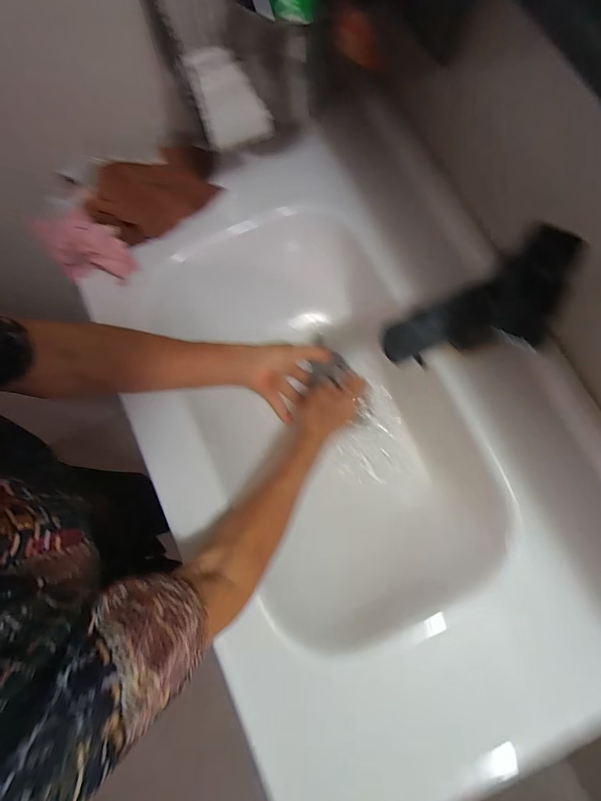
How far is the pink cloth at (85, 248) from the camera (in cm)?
46.5
